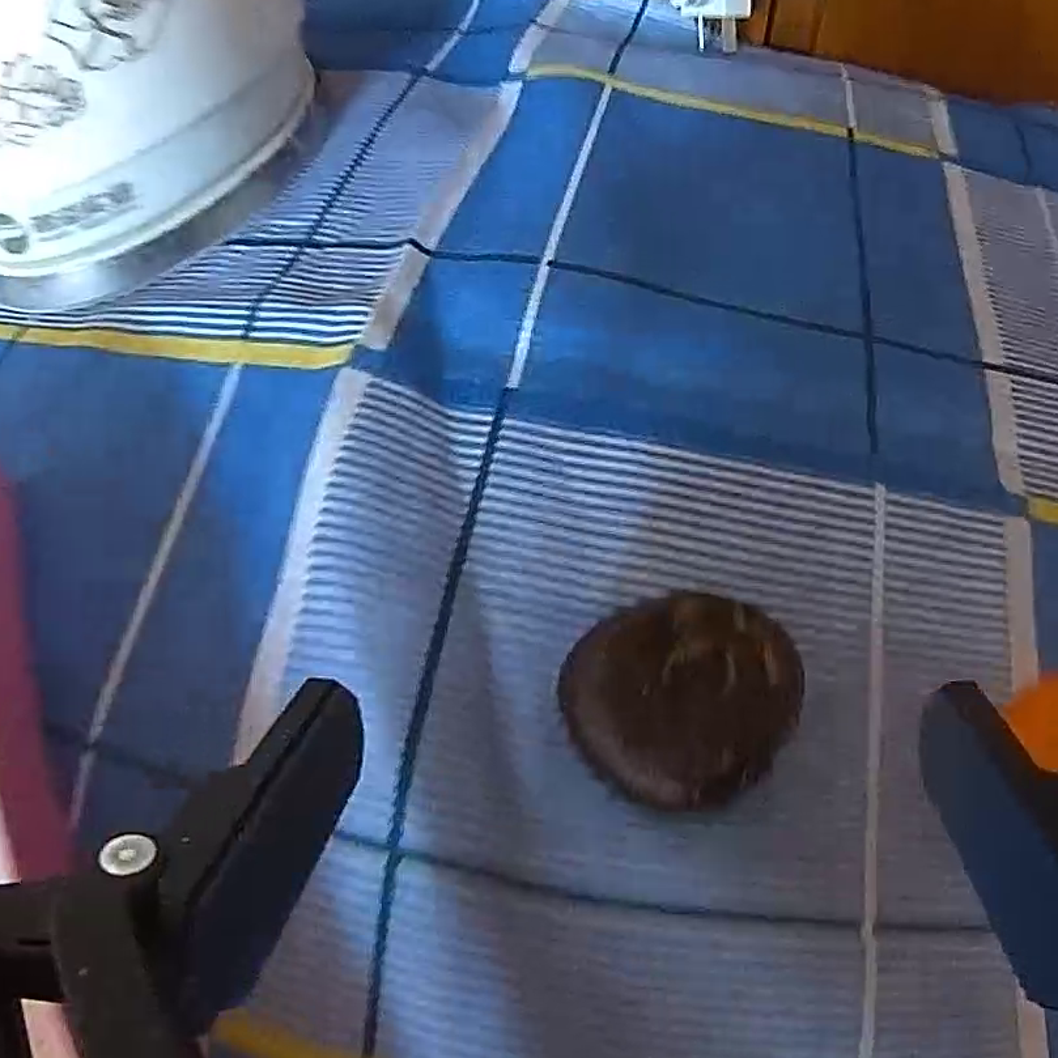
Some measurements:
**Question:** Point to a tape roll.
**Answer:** This photo doesn't show any tape roll.

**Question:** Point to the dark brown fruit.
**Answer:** x=682, y=700

